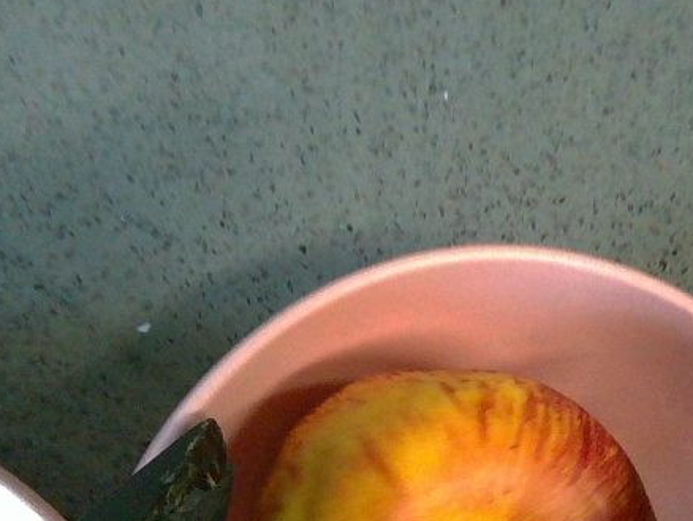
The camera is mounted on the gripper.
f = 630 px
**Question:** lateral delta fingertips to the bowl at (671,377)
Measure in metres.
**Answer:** right: 0.039 metres

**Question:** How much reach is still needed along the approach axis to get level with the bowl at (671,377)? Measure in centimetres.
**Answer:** approximately 2.0 centimetres

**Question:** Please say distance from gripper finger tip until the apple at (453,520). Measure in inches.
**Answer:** approximately 0.7 inches

